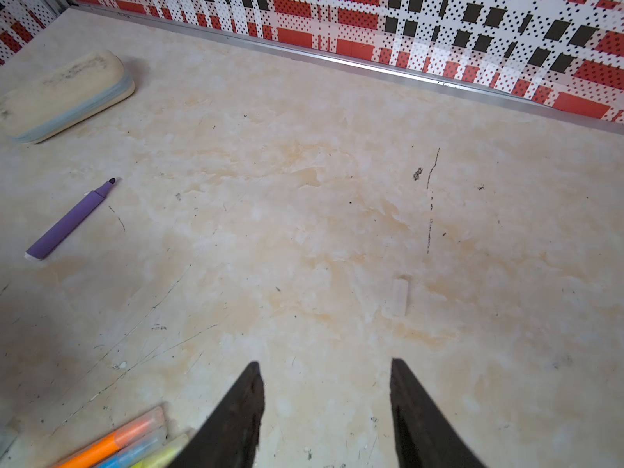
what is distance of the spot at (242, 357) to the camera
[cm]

27.3 cm

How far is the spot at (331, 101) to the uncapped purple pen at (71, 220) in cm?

37.2 cm

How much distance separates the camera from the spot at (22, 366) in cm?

29.1 cm

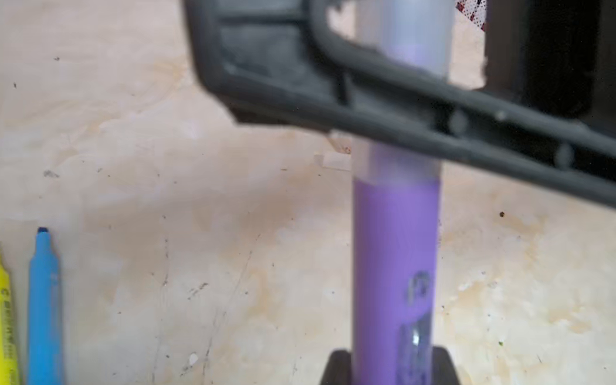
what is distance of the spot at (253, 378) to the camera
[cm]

28.3 cm

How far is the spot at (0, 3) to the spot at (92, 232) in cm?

31.5 cm

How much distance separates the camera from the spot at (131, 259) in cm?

32.3 cm

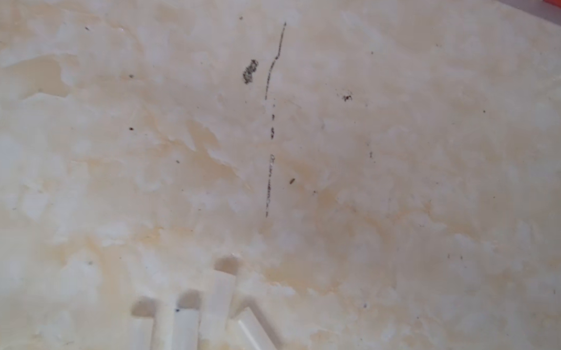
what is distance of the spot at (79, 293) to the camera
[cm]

19.1 cm

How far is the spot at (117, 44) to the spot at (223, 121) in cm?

9.1 cm

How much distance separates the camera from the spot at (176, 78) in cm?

24.5 cm

